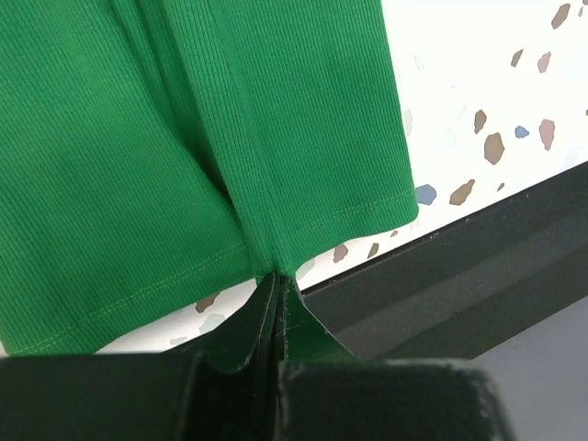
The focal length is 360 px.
Which has the lower depth value, point (x=382, y=254) or point (x=333, y=126)? Answer in JSON.
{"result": "point (x=333, y=126)"}
Now find how far point (x=539, y=193) is from point (x=84, y=153). (in mm) Answer in JSON.
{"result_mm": 253}
In the actual world, point (x=466, y=51) is how far from point (x=93, y=243)? (in mm) Answer in JSON.
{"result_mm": 194}
Say how far point (x=333, y=126) is from point (x=180, y=252). (in mm) Answer in JSON.
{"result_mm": 88}
Does point (x=180, y=252) sit beyond the 300 mm mark from the camera? Answer in JSON.
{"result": false}
distance from camera to point (x=466, y=51)? (in mm) Answer in JSON.
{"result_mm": 177}
